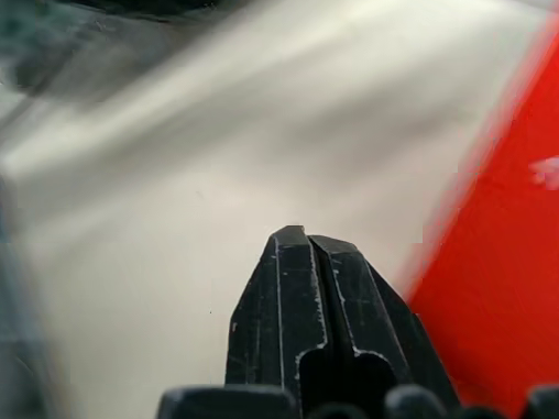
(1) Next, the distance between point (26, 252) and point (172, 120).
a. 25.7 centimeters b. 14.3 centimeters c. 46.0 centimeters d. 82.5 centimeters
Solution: b
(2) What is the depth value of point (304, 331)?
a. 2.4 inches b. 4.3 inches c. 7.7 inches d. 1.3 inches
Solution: a
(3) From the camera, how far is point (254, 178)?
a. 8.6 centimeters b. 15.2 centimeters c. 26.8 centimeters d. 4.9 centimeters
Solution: c
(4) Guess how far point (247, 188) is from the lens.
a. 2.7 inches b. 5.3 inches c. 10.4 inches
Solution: c
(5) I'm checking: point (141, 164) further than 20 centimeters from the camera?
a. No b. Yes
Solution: b
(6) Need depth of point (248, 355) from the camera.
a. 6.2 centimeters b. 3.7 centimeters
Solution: a
